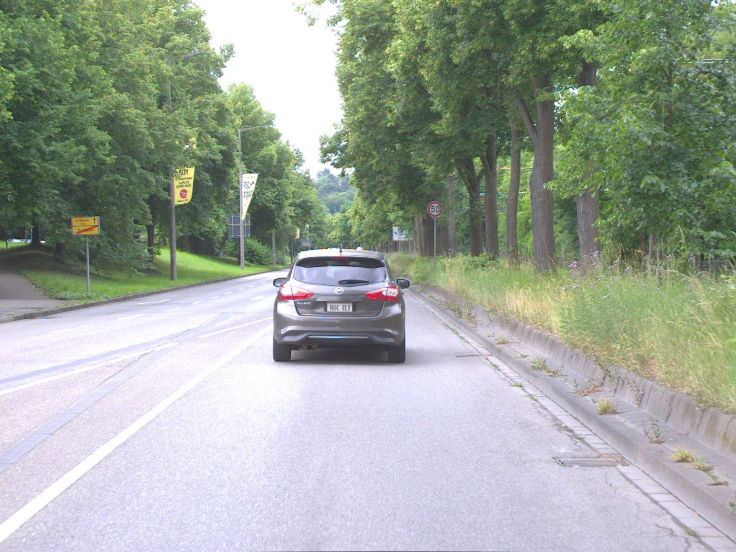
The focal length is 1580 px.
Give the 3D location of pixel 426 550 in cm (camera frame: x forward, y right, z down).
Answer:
(813, 30, 141)

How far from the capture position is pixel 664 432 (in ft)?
38.8

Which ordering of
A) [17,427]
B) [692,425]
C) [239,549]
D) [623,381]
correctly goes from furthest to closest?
[623,381] → [17,427] → [692,425] → [239,549]

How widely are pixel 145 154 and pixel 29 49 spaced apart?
17.2 meters

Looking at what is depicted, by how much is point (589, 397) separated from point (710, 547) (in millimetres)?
6920

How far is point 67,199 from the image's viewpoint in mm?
65980

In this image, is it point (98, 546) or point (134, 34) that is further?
point (134, 34)

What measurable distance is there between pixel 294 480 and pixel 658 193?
13082 mm

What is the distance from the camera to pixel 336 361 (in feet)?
70.4

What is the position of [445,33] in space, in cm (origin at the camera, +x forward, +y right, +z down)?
(2991, 147, -457)

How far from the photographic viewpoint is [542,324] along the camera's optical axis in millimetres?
23367

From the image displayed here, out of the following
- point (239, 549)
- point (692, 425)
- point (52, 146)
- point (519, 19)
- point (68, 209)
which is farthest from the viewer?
point (68, 209)

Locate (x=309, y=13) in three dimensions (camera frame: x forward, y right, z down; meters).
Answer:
(40.55, -1.49, -6.73)

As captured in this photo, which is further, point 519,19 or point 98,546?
point 519,19

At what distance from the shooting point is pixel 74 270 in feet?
221

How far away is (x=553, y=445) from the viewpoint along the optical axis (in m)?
12.5

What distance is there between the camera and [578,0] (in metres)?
28.0

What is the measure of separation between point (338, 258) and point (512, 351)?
3.41 m

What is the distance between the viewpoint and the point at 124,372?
62.5ft

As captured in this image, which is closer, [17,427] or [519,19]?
[17,427]

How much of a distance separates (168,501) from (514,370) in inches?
432

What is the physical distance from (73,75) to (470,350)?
29.9 m

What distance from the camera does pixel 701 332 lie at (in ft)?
45.4
